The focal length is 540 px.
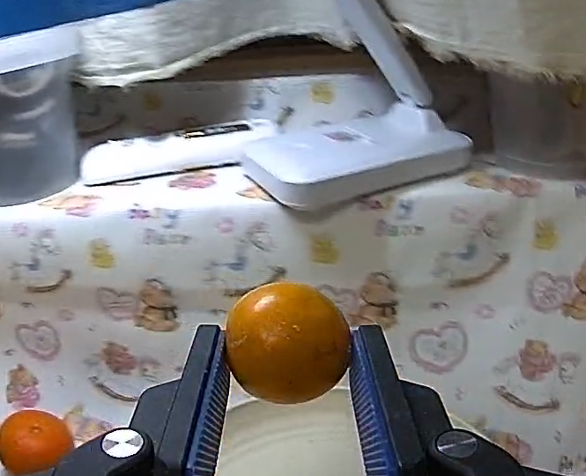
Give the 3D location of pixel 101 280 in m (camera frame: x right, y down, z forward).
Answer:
(-0.118, 0.028, 0.321)

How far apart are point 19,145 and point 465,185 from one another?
0.277m

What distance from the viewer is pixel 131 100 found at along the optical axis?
0.405m

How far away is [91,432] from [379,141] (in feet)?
0.875

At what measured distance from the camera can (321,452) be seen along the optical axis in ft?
0.990

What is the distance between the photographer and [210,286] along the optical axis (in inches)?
12.53

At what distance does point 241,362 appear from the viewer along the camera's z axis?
0.380ft

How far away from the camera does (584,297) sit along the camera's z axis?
0.294 m

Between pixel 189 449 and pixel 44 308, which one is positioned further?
pixel 44 308

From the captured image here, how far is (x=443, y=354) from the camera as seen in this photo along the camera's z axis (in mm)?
319

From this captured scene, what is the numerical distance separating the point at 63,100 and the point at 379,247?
22.4cm

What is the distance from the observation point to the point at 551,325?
29.8cm

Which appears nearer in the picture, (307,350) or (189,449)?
(189,449)

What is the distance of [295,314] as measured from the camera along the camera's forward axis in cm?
11.6

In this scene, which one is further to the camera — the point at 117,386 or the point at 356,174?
the point at 117,386

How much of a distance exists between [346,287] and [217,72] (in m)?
0.195

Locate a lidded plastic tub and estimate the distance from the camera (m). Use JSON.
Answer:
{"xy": [17, 127], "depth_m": 0.305}

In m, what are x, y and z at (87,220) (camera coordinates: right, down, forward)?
(-0.124, -0.009, 0.310)

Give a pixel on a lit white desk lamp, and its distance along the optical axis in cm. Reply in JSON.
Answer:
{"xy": [351, 156], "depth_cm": 30.0}
